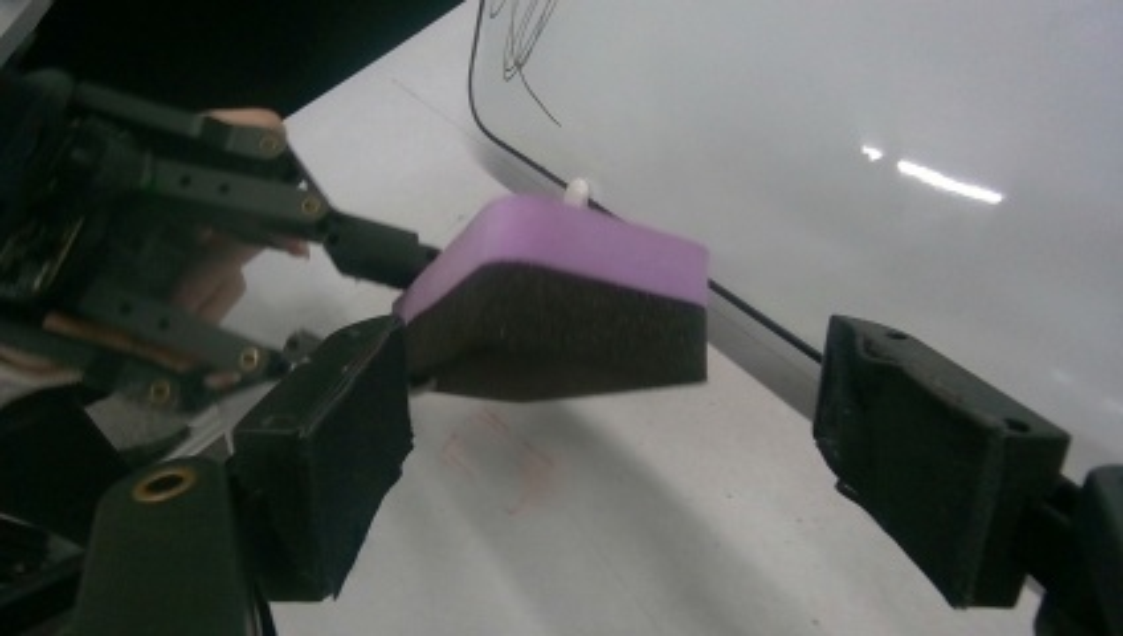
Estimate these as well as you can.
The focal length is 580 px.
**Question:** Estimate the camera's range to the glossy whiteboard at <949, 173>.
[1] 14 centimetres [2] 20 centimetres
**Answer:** 1

